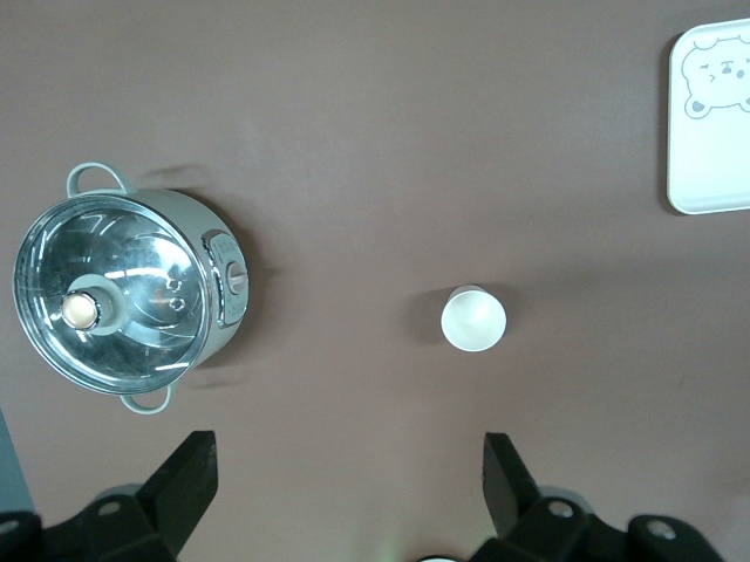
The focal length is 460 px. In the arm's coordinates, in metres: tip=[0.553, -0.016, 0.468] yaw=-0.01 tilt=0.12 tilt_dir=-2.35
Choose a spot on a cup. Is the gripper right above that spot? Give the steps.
Cup: at (472, 321)
Spot straight below the gripper: (399, 272)
Offset right in the image ≈ 0.091 m
Offset up in the image ≈ -0.049 m
Image right, in the arm's axes = (cos(yaw), sin(yaw)) = (cos(-0.01), sin(-0.01)) = (1.000, -0.010)
Image up, in the arm's axes = (-sin(yaw), cos(yaw)) = (0.010, 1.000)
Move = offset right × image right + offset up × image up = 0.091 × (1.000, -0.010) + (-0.049) × (0.010, 1.000) = (0.091, -0.050) m
New position = tip + move = (0.553, -0.016) + (0.091, -0.050) = (0.644, -0.066) m
Length of the move = √(0.091² + (-0.050)²) = 0.104 m
Lined up (within 0.02 m)? 0.104 ≥ 0.02, so no
